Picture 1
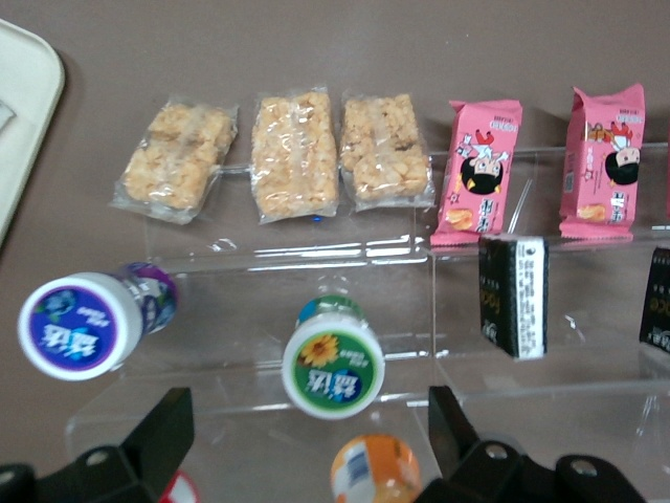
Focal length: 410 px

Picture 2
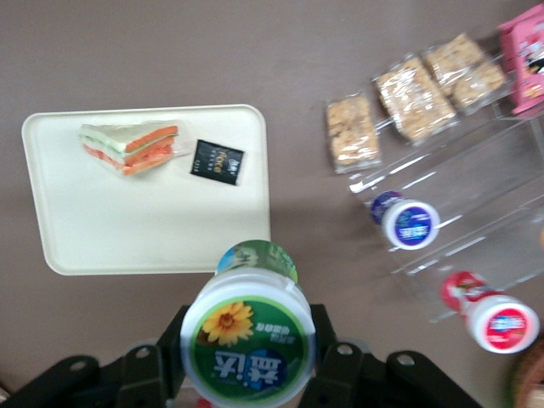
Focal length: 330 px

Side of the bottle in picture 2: right.
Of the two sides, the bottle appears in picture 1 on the left.
